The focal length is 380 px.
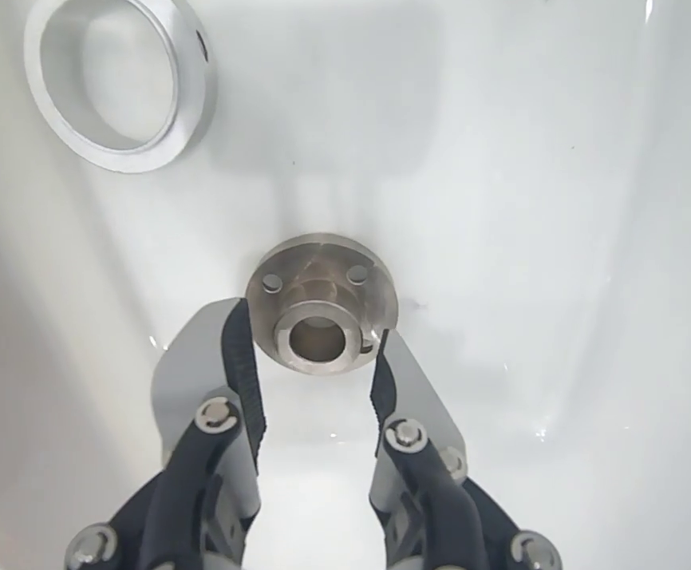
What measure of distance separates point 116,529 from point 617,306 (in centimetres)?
17.1

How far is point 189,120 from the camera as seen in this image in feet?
0.364

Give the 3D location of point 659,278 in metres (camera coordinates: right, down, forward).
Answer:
(0.111, -0.003, 0.142)

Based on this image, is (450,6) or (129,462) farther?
(129,462)

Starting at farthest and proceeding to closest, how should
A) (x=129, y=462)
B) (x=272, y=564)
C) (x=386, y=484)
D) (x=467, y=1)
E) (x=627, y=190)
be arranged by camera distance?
(x=272, y=564)
(x=129, y=462)
(x=627, y=190)
(x=467, y=1)
(x=386, y=484)

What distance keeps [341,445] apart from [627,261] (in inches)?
5.47

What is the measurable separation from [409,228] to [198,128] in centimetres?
7.3

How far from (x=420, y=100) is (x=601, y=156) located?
58 millimetres

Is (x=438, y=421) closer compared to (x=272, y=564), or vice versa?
(x=438, y=421)

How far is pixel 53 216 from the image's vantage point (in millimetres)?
131

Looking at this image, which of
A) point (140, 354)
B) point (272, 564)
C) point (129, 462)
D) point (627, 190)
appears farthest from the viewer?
point (272, 564)

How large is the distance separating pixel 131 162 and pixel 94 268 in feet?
0.169

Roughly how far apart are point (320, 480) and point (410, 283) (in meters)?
0.123

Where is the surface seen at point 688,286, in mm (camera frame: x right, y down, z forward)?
(123, 0, 142)

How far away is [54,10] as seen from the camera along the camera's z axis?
10.1cm

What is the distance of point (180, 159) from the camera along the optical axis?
12.4 centimetres

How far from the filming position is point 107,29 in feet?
0.353

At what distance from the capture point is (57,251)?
0.137 meters

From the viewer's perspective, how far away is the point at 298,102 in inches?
4.63

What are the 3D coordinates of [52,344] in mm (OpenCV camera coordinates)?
(-127, 24, 150)

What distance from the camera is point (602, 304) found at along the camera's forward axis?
0.147m

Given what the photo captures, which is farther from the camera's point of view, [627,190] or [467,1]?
[627,190]

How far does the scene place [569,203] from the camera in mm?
131
